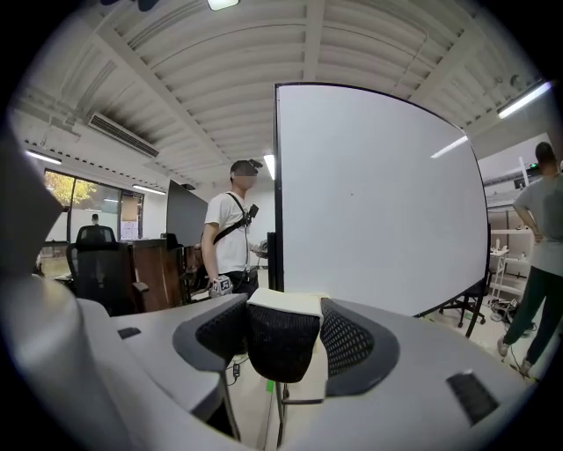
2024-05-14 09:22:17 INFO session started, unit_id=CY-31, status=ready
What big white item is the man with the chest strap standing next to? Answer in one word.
Whiteboard
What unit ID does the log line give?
The unit ID is CY-31.
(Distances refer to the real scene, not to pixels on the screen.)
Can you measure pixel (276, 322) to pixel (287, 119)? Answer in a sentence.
It's about 51.2 cm.
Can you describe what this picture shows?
A wide-angle view of an office-like room with a large white board in the middle, a man in a white shirt and cap beside it, another person standing at the right, and grey and black gripper parts in the foreground.
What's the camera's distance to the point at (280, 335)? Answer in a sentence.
It's roughly 8.2 cm from the lens.
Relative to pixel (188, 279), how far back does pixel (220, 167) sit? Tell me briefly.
Looks like 137.6 cm.
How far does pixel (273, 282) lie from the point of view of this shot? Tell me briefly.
About 35.3 cm from the camera.
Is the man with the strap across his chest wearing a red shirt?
No, his shirt is white.
